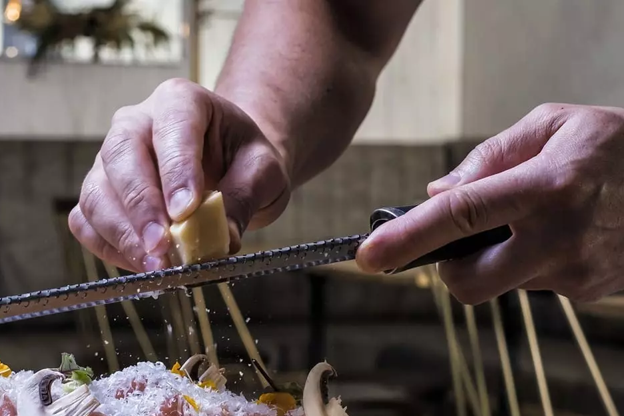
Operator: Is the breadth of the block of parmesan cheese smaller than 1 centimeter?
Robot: no
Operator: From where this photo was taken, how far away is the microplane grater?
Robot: 75.8 centimeters
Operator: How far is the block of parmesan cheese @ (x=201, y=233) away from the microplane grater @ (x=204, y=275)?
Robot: 3.5 centimeters
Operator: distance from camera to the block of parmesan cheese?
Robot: 78.4 centimeters
